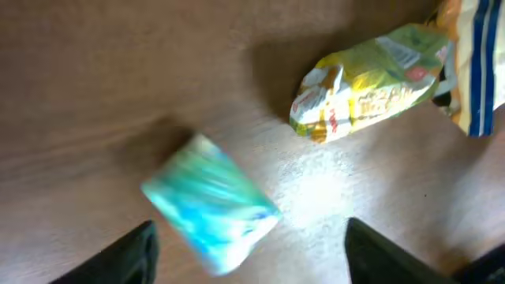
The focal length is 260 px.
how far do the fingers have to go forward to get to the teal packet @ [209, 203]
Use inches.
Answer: About 1.9 inches, forward only.
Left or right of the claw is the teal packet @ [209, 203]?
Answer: My answer: left.
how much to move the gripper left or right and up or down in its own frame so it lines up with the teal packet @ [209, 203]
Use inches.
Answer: Move the gripper 1.0 inches left and 1.0 inches down.
